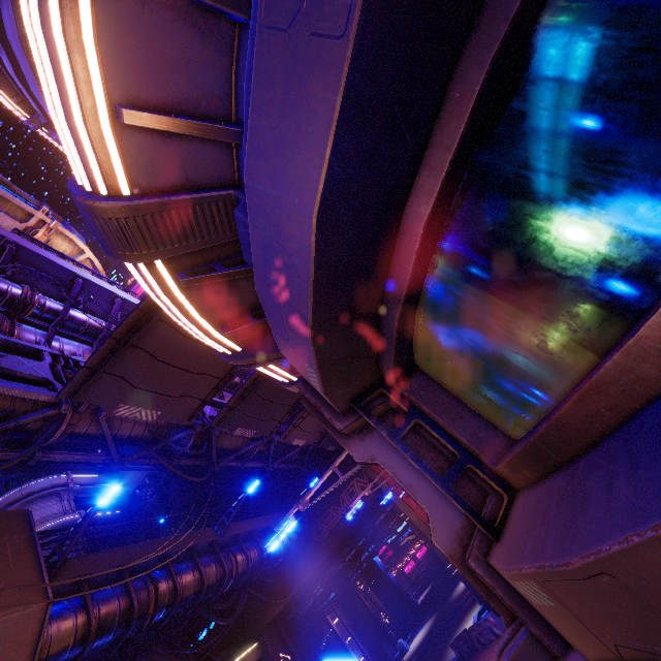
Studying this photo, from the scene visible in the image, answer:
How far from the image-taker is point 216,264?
3160 mm

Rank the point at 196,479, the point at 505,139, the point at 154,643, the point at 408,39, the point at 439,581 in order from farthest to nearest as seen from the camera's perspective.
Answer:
the point at 439,581 → the point at 154,643 → the point at 196,479 → the point at 505,139 → the point at 408,39

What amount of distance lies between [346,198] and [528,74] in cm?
96

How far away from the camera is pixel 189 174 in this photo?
102 inches

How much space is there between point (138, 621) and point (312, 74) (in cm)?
1665

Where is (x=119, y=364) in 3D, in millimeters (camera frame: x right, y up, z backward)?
(-4963, -789, -7766)

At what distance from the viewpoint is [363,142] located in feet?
4.98

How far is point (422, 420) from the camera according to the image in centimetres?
298

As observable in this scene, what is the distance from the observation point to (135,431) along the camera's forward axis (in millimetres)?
11414

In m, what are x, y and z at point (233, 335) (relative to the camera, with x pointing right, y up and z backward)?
(-1.19, -0.06, -4.08)

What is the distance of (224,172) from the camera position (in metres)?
2.68

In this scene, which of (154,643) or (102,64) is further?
(154,643)

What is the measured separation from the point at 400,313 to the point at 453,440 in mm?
1347

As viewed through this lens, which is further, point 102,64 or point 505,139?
point 102,64

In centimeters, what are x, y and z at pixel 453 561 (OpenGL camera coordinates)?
(112, -209, -299)

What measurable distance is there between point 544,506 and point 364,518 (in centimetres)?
2751

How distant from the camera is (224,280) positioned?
11.1 ft

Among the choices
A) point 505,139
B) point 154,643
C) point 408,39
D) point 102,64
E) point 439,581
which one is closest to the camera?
point 408,39

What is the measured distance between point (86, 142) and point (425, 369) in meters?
3.09

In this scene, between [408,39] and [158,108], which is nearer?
[408,39]

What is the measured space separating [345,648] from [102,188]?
38.1 metres

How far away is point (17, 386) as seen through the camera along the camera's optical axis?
791 cm

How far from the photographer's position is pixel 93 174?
2408 mm
